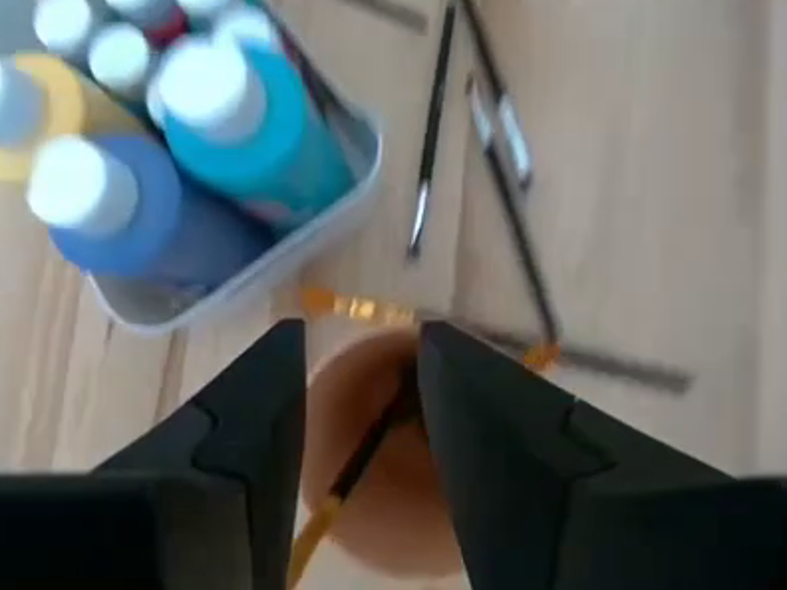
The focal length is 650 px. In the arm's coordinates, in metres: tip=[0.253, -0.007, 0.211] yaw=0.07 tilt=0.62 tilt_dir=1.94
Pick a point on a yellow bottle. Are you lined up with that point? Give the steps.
Yellow bottle: pixel (16, 100)
Spot straight below the gripper: (420, 385)
Gap right in the picture: about -0.119 m
Gap up in the picture: about 0.088 m
Picture right, in the arm's axes = (cos(yaw), sin(yaw)) = (cos(0.07), sin(0.07)) = (0.998, 0.070)
Picture up, in the arm's axes = (-sin(yaw), cos(yaw)) = (-0.070, 0.998)
Move = gap right * picture right + gap up * picture up = -0.119 * (0.998, 0.070) + 0.088 * (-0.070, 0.998) = (-0.125, 0.079) m
New position = tip + move = (0.253, -0.007) + (-0.125, 0.079) = (0.128, 0.072) m
Length of the move = sqrt((-0.125)^2 + 0.079^2) = 0.148 m
Lined up (within 0.02 m)? 0.148 >= 0.02, so no
